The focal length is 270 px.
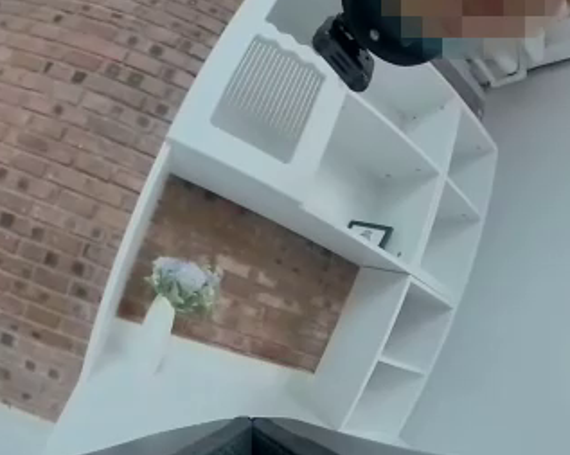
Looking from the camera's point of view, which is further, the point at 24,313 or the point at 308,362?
the point at 308,362

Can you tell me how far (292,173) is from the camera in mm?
573

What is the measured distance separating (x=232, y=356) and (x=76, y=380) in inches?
20.69

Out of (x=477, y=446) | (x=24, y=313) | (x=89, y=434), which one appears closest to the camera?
(x=89, y=434)

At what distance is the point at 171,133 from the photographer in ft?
1.561

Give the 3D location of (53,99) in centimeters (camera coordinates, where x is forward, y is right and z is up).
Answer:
(62.7, -66.3, 41.8)

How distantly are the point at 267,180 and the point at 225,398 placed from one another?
55.1cm

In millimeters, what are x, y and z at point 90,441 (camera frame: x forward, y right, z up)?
(260, -287, -309)

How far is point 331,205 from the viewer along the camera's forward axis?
0.919m

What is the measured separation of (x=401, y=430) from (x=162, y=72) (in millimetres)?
1649

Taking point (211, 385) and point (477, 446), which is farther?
point (477, 446)

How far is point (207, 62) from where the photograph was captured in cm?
50.9

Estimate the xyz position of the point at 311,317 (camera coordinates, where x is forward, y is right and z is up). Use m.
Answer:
(0.964, 0.105, -0.328)

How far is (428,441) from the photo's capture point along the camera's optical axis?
2.853 ft

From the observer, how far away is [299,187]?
1.897ft

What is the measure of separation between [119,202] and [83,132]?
24.1cm

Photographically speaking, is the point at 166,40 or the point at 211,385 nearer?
the point at 211,385

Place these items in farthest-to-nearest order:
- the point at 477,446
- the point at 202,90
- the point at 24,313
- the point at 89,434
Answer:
the point at 477,446 → the point at 24,313 → the point at 202,90 → the point at 89,434

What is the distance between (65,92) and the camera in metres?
0.644

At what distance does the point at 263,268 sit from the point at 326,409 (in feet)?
1.655

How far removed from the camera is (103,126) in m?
0.694

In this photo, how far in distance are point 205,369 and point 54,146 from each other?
2.634 feet

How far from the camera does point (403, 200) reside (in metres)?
0.888
